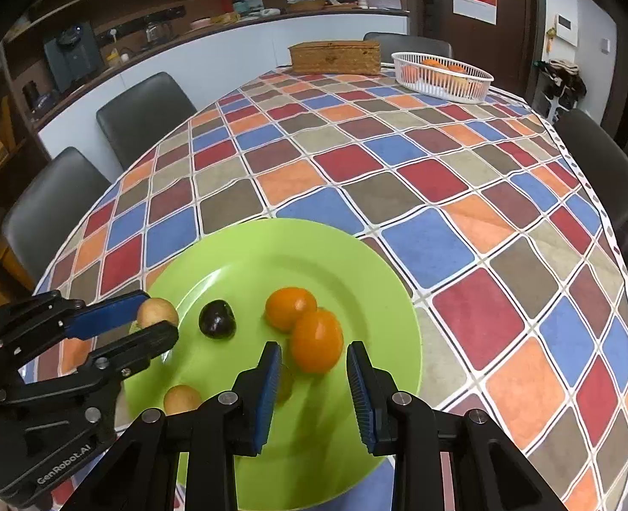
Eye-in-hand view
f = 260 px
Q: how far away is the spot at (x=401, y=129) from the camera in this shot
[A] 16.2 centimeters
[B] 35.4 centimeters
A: B
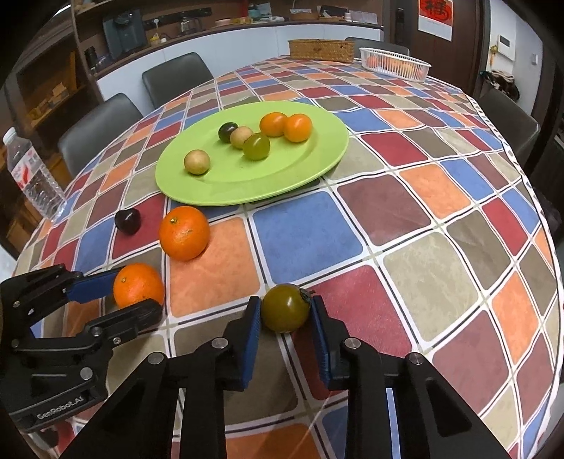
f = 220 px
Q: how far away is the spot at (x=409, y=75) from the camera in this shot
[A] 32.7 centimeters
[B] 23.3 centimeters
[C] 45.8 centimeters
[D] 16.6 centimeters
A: C
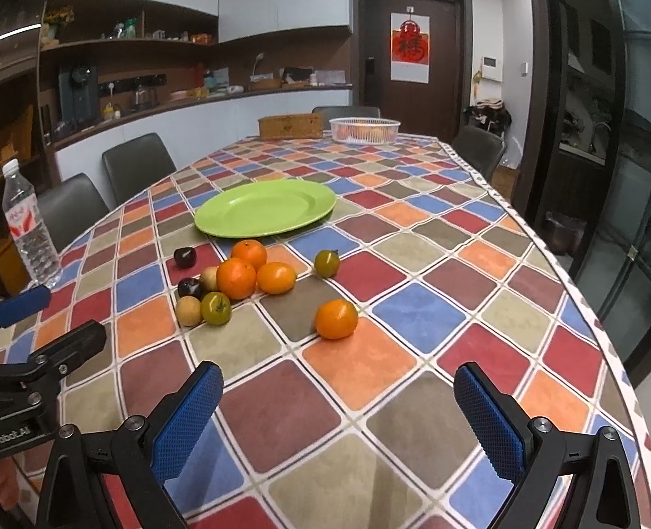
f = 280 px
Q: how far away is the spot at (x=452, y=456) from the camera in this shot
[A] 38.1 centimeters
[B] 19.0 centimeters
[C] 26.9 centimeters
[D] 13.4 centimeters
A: D
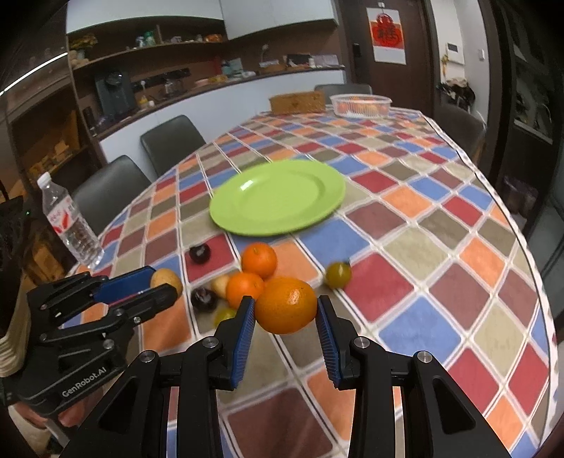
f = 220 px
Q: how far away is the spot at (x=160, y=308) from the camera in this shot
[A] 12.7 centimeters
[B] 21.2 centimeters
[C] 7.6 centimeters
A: A
